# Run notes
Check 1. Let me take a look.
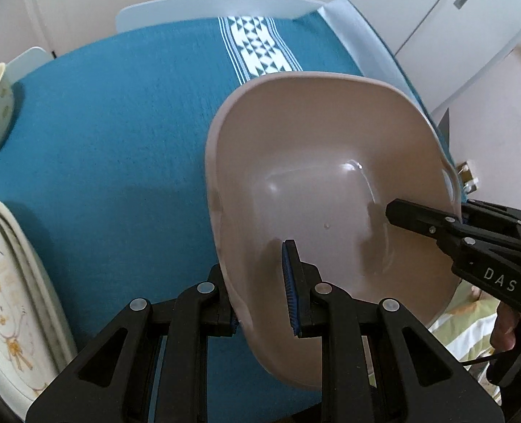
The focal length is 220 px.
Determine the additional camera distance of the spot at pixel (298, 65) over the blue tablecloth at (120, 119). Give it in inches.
2.0
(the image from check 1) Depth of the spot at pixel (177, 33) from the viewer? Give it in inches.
6.2
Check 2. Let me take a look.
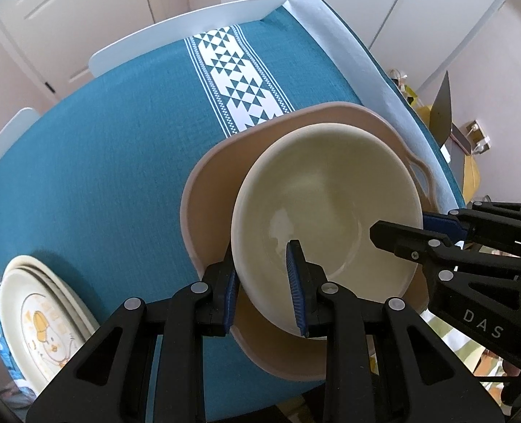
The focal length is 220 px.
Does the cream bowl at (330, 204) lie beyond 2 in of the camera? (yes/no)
Yes
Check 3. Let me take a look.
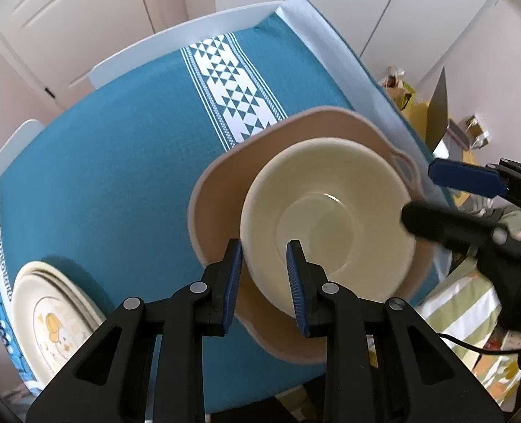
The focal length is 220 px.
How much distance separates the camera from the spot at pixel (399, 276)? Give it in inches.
4.7
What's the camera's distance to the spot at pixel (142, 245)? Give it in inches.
6.4
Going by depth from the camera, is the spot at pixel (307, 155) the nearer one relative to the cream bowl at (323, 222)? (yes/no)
Yes
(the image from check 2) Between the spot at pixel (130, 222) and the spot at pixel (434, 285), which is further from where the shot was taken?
spot at pixel (130, 222)
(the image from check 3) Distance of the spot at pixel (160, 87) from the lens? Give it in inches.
7.5
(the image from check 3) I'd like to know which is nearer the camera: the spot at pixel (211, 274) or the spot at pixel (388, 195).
spot at pixel (211, 274)
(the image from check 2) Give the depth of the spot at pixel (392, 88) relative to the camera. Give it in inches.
5.6
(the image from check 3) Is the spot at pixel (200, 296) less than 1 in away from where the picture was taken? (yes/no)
No
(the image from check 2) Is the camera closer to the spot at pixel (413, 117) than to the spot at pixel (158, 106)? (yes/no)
Yes
